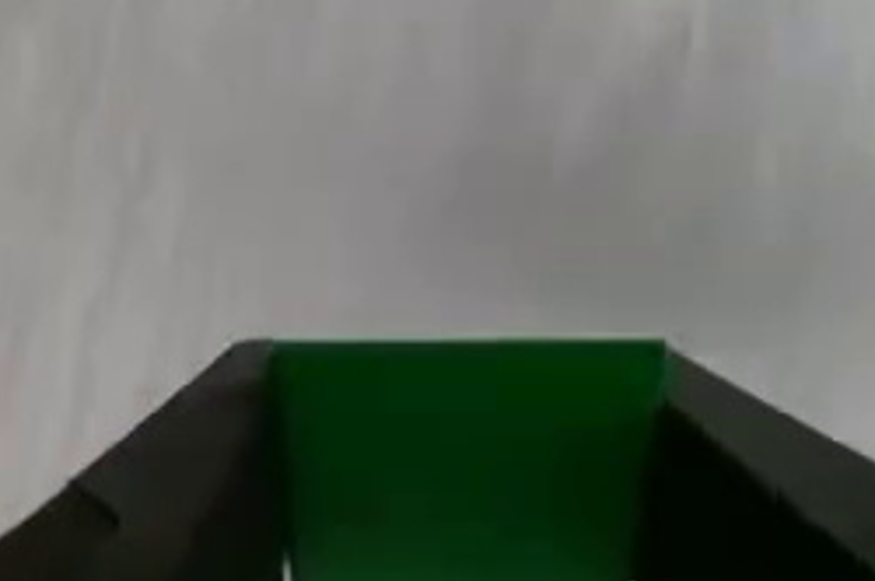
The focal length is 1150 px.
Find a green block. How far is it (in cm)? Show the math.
Location: (463, 446)
Endpoints: (293, 507), (639, 503)
Apparent span = sqrt((639 - 293)^2 + (507 - 503)^2) = 346 px
Physical span ≈ 2.9 cm
Distance = focal length * physical span / apparent span = 1150 * 2.9 / 346 = 9.6 cm
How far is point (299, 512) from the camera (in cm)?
9.6
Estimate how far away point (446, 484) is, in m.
0.094
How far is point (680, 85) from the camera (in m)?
0.155
